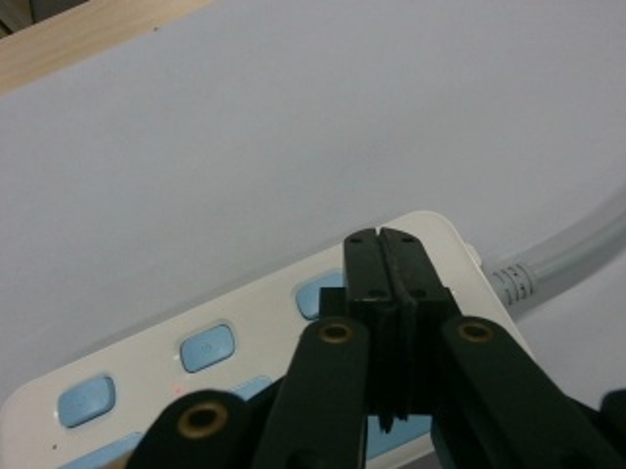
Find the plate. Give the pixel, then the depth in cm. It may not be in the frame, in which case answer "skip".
skip
Find a white power strip and give the pixel. It may not be in the frame, in which case answer "skip".
[253, 342]
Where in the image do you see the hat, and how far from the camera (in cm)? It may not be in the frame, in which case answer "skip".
skip
